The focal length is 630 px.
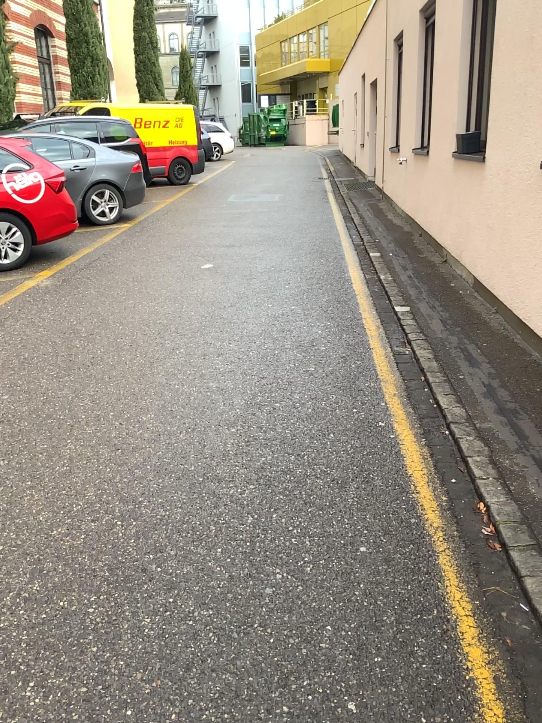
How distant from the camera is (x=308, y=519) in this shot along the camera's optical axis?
2572 millimetres

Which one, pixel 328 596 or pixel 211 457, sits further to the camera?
pixel 211 457

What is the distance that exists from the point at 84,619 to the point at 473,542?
56.4 inches

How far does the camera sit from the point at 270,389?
3.79m

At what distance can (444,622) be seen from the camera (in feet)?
6.69

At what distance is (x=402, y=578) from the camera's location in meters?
2.24

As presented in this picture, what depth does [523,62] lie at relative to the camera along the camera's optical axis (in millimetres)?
4065

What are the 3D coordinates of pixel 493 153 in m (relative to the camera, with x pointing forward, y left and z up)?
(4.53, -1.62, 1.51)

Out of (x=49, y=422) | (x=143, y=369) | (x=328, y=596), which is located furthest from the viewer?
(x=143, y=369)

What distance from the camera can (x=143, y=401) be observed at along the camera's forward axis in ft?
12.0

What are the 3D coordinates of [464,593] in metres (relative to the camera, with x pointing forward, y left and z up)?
(2.16, -0.66, -0.79)

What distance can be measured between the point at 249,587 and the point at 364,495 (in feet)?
2.44

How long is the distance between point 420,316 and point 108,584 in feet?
11.3

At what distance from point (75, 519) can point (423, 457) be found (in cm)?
161

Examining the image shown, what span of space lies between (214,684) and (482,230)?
4.03m

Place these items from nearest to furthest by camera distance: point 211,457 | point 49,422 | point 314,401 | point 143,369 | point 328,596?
point 328,596 → point 211,457 → point 49,422 → point 314,401 → point 143,369

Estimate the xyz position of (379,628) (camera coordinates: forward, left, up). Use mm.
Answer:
(2023, -346, -854)

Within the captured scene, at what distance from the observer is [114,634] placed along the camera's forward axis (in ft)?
6.57

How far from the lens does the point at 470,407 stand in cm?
345

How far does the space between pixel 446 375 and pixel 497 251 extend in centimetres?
134

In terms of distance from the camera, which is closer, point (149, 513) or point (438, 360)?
point (149, 513)

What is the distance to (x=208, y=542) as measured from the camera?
7.97 ft

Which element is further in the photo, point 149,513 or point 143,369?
point 143,369
